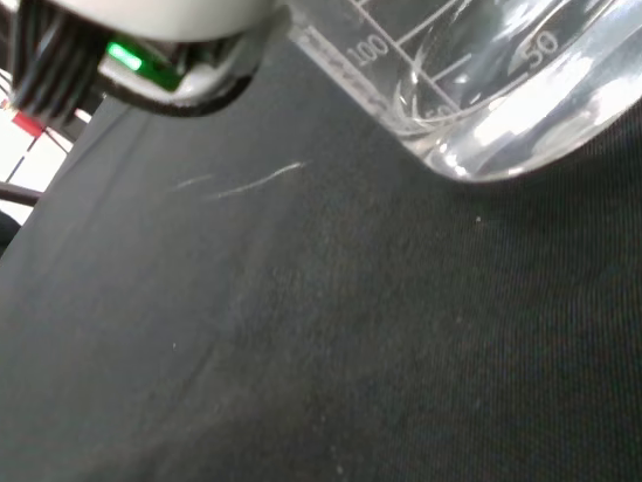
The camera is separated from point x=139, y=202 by 36.2 centimeters.
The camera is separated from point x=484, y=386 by 11.1 centimeters.
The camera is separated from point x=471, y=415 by 11.0 centimeters.
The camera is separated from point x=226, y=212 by 25.2 centimeters.
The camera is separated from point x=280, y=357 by 16.3 centimeters.
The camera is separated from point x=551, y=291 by 11.3 centimeters.
